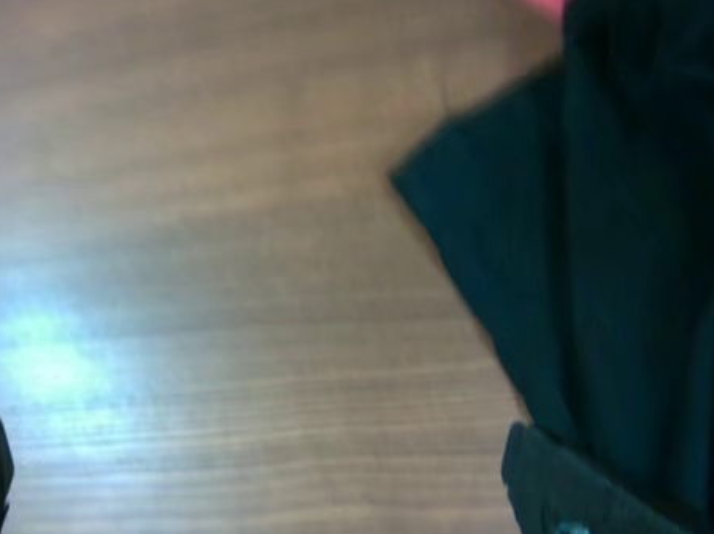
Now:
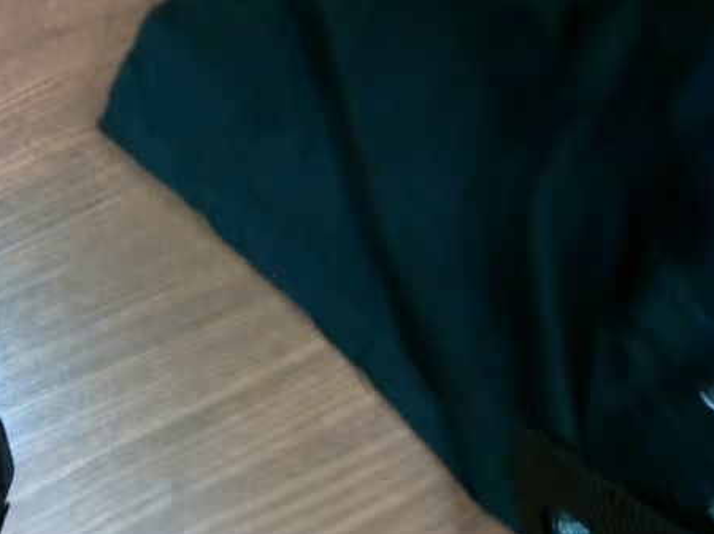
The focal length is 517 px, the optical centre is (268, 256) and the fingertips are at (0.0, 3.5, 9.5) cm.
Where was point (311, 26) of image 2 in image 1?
[556, 156]
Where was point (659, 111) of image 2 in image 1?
out of view
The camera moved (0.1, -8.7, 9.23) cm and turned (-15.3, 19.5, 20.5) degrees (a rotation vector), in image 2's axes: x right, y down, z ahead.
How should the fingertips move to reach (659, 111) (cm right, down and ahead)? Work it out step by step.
Same point in image 1: out of view, so can't triangulate
Depth: about 21.3 cm
Right of the camera: about 16.4 cm
Down from the camera: about -6.1 cm
From the fingertips = (right, down, depth) - fingertips = (16.4, -6.1, 21.3) - (0.0, 3.5, 9.5) = (16.4, -9.6, 11.8) cm
Is that point where the fingertips would close? no
